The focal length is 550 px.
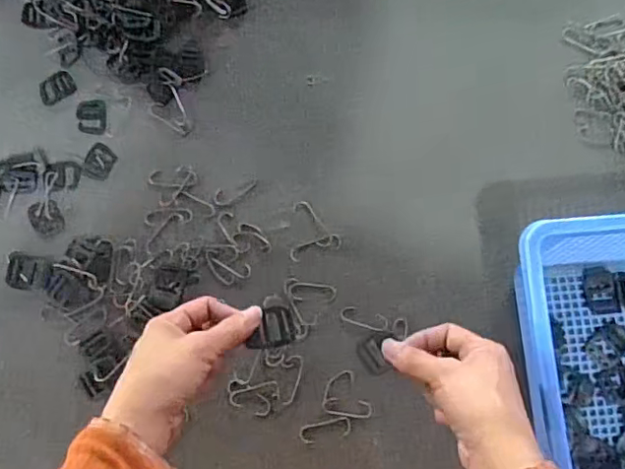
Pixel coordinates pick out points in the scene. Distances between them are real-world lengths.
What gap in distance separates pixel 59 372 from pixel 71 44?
1.004 feet

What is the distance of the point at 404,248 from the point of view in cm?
51.1

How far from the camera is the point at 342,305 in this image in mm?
488

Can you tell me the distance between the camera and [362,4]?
559 millimetres

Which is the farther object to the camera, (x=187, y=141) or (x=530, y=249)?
(x=187, y=141)

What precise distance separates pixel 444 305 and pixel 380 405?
103mm

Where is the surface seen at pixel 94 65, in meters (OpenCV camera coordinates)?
(-0.209, -0.162, 0.529)

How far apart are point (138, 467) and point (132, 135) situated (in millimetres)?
315

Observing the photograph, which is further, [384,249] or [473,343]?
[384,249]

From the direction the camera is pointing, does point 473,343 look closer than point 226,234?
Yes

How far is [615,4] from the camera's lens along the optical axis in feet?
1.775

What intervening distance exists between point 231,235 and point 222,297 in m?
0.056

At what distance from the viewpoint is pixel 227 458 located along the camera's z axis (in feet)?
1.516

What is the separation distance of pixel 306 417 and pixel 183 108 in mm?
303

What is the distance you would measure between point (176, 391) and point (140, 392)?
22 millimetres

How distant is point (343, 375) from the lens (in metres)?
0.478

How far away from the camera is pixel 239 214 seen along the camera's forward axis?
0.504 metres

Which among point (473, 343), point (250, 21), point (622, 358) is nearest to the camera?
point (473, 343)

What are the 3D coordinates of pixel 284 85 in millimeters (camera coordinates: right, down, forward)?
(-26, -143, 527)

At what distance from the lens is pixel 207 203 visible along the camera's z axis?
505mm

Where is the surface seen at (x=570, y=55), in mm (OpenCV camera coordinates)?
(250, -173, 535)

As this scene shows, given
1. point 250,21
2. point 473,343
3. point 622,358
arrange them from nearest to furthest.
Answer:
point 473,343
point 622,358
point 250,21

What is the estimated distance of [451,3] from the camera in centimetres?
55.9
